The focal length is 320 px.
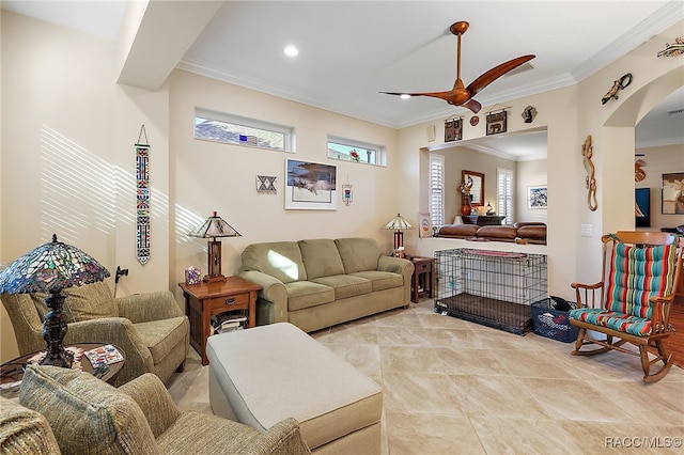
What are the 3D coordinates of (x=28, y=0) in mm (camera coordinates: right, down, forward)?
(-2337, -1692, 2381)

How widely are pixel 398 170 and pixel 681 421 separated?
4358mm

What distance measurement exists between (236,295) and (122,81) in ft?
7.02

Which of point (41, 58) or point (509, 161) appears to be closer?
point (41, 58)

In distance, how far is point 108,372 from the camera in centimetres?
154

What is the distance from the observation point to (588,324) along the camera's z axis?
2795 mm

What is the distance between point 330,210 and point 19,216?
3.20 meters

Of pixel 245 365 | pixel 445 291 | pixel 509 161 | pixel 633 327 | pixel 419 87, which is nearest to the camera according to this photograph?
pixel 245 365

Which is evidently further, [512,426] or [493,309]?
[493,309]

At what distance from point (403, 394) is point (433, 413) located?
27 centimetres

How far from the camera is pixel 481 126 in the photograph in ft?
14.8

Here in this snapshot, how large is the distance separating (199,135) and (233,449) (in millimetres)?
3269

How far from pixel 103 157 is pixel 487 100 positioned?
4.57 meters

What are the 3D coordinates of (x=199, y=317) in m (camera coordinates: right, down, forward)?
(-1.34, 0.85, 3.00)

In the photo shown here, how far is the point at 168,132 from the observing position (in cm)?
313

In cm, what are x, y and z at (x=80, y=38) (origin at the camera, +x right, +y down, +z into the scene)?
(-227, -164, 278)

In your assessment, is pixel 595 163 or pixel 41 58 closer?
pixel 41 58

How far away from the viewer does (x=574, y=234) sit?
146 inches

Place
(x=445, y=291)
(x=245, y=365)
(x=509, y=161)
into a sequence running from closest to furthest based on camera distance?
(x=245, y=365), (x=445, y=291), (x=509, y=161)

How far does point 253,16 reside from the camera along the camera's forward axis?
2578 mm

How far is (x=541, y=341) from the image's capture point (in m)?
3.29

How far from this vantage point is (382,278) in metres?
4.07

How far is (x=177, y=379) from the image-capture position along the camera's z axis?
2.53 m
